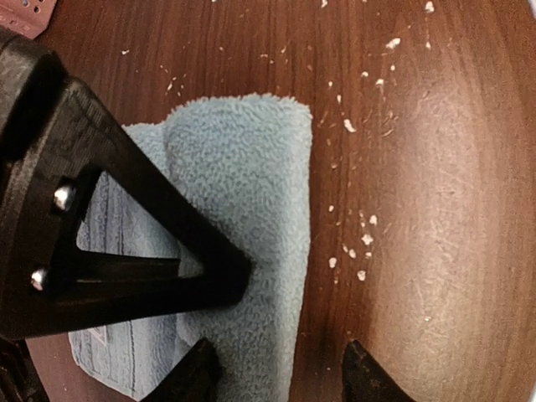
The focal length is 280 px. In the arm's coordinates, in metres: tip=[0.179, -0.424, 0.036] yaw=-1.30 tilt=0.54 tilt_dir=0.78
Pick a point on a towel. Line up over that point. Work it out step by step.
Towel: pixel (233, 154)
Going straight down, the gripper lands at: (281, 349)
Offset right in the image ≈ -0.018 m
Offset up in the image ≈ 0.073 m
Image right, in the arm's axes = (cos(yaw), sin(yaw)) = (cos(-1.30), sin(-1.30)) = (0.267, -0.964)
Image up, in the arm's axes = (-sin(yaw), cos(yaw)) = (0.964, 0.267)
Move = offset right × image right + offset up × image up = -0.018 × (0.267, -0.964) + 0.073 × (0.964, 0.267) = (0.066, 0.037) m
Target = tip + move = (0.179, -0.424) + (0.066, 0.037) = (0.245, -0.387) m
Length of the move = √(0.066² + 0.037²) = 0.076 m
Lined up before the move (within 0.02 m)? 0.076 ≥ 0.02, so no
